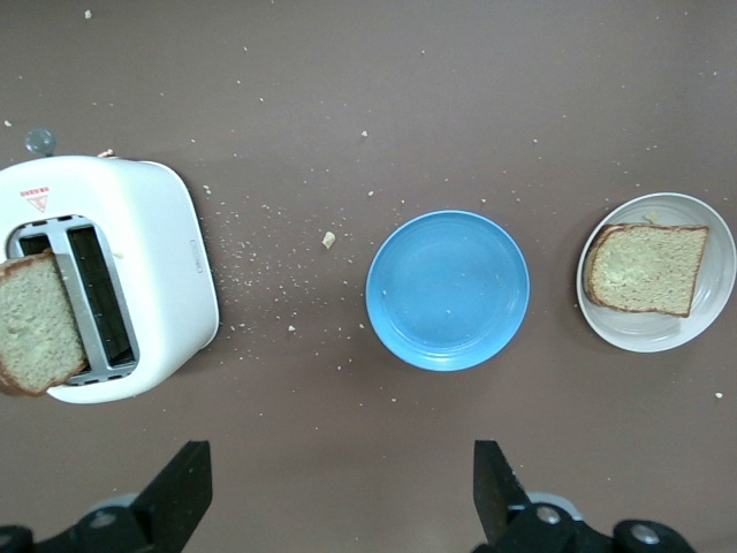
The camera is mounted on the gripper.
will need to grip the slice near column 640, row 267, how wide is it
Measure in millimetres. 140
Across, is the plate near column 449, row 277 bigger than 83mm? Yes
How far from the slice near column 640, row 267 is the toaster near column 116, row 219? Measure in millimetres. 571
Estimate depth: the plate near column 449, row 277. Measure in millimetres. 549
